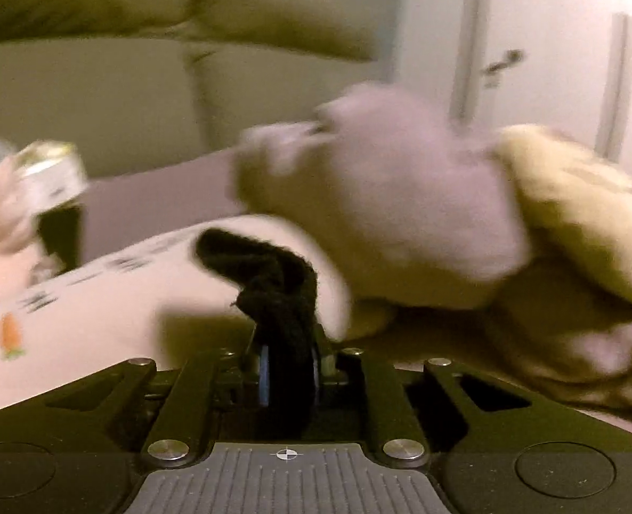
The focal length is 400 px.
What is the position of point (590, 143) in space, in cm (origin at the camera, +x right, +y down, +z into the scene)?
(134.1, -52.2, 153.0)

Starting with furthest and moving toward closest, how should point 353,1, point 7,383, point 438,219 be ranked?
1. point 353,1
2. point 438,219
3. point 7,383

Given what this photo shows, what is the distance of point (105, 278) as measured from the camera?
0.230m

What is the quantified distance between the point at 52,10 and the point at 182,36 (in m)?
0.311

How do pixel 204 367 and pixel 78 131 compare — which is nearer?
pixel 204 367

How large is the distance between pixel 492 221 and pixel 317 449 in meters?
0.318

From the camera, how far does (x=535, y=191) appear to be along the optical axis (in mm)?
322

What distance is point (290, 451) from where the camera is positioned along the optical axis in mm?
63

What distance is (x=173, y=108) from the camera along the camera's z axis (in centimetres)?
76.1

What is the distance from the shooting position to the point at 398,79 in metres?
2.039

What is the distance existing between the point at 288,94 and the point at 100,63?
547mm

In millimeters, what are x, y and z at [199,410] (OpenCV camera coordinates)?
(-22, 30, 72)

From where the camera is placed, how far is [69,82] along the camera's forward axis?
0.566 m

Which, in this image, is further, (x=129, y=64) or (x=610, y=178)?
(x=129, y=64)

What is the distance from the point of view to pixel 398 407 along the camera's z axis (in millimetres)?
76

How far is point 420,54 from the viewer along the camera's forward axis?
1.902 metres

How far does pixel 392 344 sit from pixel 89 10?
74.2 centimetres

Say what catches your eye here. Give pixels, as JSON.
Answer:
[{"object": "black knit garment", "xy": [278, 290]}]
